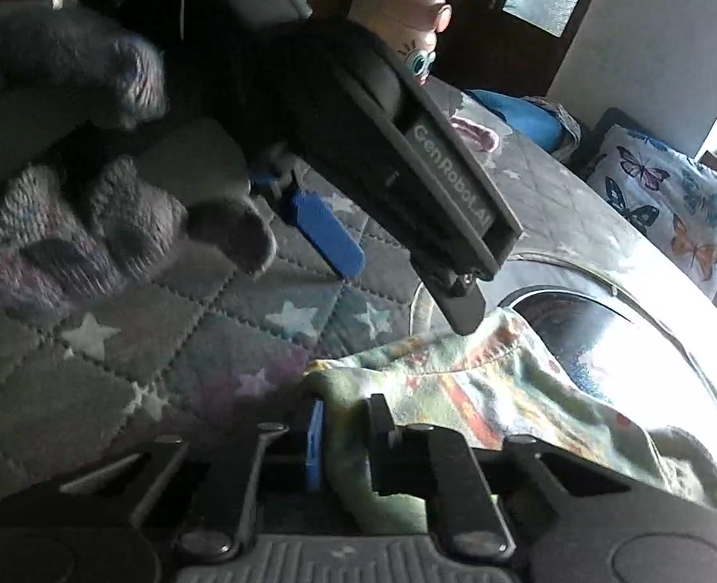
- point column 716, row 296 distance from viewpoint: 141.4 centimetres.
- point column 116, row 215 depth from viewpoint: 12.4 centimetres.
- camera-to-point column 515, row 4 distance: 233.6 centimetres.
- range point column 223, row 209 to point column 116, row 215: 4.0 centimetres.
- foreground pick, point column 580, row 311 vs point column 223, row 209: Point column 223, row 209.
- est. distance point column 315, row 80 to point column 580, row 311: 29.9 centimetres.
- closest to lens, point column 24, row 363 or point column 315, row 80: Point column 315, row 80.
